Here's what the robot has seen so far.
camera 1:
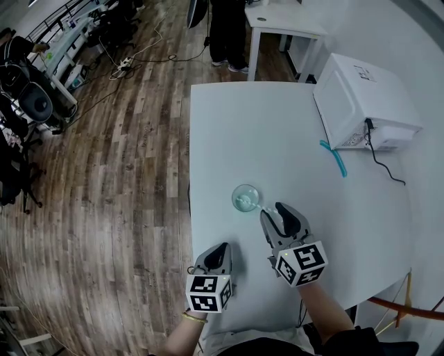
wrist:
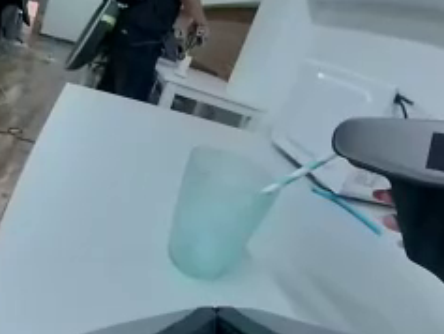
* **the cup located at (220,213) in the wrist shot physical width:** 0.06 metres
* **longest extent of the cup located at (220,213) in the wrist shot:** 0.11 metres
